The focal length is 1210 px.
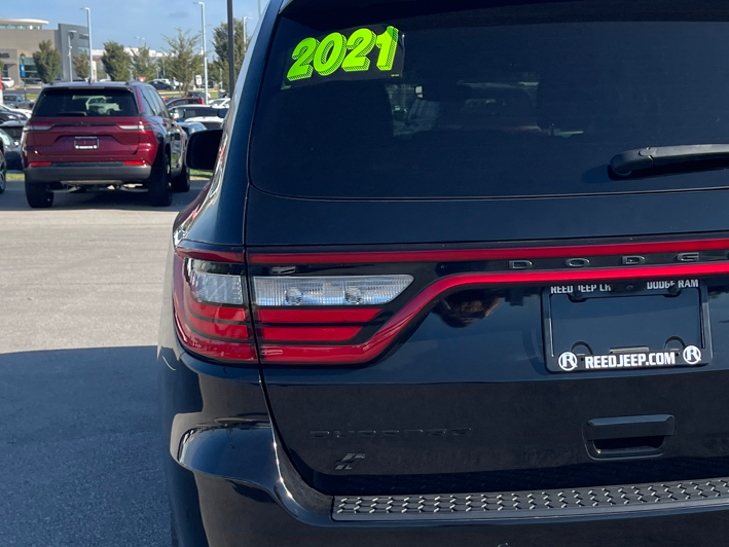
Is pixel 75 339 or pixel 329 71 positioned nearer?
pixel 329 71

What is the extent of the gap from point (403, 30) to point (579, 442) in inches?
40.4

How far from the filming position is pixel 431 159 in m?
2.61

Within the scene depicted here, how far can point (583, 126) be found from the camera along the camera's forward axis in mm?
2636

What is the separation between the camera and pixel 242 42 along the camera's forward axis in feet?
227

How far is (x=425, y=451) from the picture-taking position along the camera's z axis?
8.34 ft

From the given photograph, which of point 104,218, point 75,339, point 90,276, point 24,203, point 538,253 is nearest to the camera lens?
point 538,253

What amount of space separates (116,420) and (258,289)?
12.4 feet

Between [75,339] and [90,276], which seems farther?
[90,276]

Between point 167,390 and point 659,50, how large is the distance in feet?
4.66

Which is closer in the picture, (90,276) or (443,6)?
(443,6)

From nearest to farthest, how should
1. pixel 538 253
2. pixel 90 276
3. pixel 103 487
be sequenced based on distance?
1. pixel 538 253
2. pixel 103 487
3. pixel 90 276

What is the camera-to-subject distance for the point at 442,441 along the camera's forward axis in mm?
2534

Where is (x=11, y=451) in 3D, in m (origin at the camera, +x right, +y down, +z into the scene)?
(-1.58, 0.81, 5.70)

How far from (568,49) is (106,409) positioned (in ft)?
13.8

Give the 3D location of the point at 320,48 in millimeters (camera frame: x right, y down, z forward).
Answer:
(-97, -513, 2830)

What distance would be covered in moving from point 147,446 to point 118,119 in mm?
12968

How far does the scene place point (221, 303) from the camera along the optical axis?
8.61 feet

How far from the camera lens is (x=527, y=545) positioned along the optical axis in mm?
2481

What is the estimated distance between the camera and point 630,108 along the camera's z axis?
2.65 metres

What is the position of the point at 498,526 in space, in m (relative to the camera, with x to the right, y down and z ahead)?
(0.27, 0.52, 2.47)

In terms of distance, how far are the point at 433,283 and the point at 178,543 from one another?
97 centimetres

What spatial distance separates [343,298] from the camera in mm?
2517
